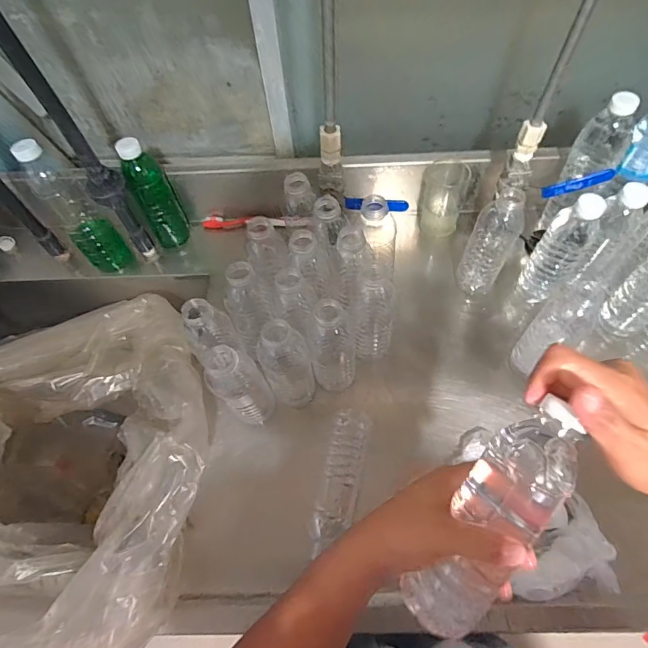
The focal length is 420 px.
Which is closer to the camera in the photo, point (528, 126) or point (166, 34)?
point (528, 126)

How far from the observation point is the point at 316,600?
11.51 inches

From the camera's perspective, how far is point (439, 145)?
27.95 inches

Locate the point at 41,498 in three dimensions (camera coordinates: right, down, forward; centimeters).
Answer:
(-57.7, 35.8, 85.6)

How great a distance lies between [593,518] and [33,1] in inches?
38.40

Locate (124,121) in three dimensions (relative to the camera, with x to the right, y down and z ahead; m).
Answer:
(-0.341, -0.345, 0.749)

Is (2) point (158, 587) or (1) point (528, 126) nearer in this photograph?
(2) point (158, 587)

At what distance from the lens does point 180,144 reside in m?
0.79

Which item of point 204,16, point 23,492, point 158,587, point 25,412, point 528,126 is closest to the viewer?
point 158,587

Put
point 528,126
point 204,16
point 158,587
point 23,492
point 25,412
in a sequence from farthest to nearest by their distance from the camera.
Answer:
point 23,492, point 25,412, point 204,16, point 528,126, point 158,587

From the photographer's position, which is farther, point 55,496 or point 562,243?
point 55,496

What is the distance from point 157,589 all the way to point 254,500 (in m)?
0.14

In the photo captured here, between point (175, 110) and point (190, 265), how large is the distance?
25.8cm

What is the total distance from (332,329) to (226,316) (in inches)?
5.22

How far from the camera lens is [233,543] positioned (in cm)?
52.2

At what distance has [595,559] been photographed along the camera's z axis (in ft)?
1.41

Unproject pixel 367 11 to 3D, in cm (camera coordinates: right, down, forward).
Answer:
(7.1, -50.6, 71.0)

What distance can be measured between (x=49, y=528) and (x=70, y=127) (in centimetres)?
50.5

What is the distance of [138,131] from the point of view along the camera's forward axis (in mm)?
764

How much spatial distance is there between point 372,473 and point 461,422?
136 mm

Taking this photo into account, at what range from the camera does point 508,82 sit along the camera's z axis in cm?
65.6

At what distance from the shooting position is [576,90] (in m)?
0.66

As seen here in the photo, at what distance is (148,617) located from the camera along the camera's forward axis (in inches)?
16.81
